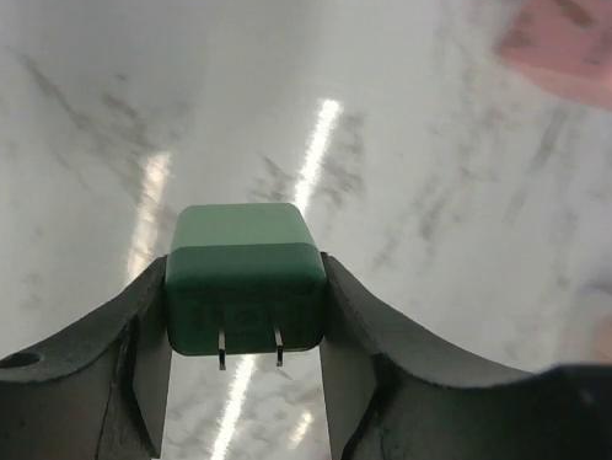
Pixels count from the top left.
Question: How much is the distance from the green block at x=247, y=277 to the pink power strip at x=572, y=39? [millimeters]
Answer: They're about 201 mm apart.

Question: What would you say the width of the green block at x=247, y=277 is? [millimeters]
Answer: roughly 39 mm

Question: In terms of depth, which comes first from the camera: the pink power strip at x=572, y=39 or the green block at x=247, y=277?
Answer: The nearer one is the green block.

